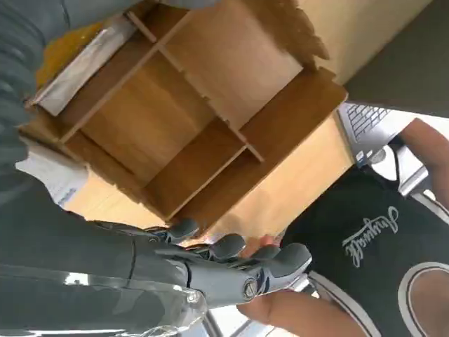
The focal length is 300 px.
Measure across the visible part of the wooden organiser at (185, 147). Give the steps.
True size: about 15.4 cm
Edges: (122, 47), (259, 181)
Apparent size = sqrt((259 - 122)^2 + (181 - 47)^2) = 192 px
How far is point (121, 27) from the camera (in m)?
0.222
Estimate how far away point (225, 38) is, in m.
0.267
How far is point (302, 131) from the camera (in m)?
0.267
